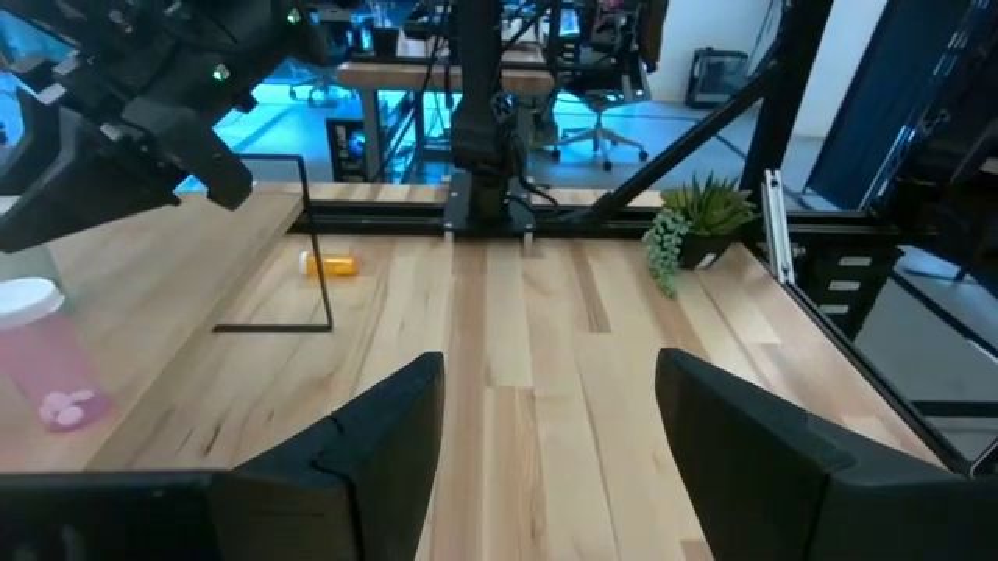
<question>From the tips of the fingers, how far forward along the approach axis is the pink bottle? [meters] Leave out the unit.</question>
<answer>0.079</answer>
